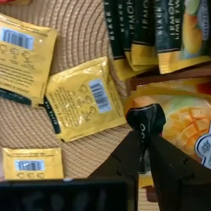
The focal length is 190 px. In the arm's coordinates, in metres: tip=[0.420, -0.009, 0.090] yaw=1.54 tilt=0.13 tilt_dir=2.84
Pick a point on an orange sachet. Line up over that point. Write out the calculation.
Orange sachet: at (203, 132)
Going straight down, the gripper lands at: (136, 110)
Error right in the picture ~ 0.027 m
Error up in the picture ~ 0.010 m, ignoring height (the point only appears below the landing spot because of the viewpoint)
Picture right, in the arm's axes = (cos(yaw), sin(yaw)) = (cos(1.54), sin(1.54)) = (0.031, 1.000)
Picture up, in the arm's axes = (-sin(yaw), cos(yaw)) = (-1.000, 0.031)
Move = error right * picture right + error up * picture up = 0.027 * (0.031, 1.000) + 0.010 * (-1.000, 0.031) = (-0.009, 0.027) m
New position = tip + move = (0.420, -0.009) + (-0.009, 0.027) = (0.411, 0.018) m
Length of the move = sqrt((-0.009)**2 + 0.027**2) = 0.028 m
Lined up before moving (within 0.02 m)? 0.028 >= 0.02, so no
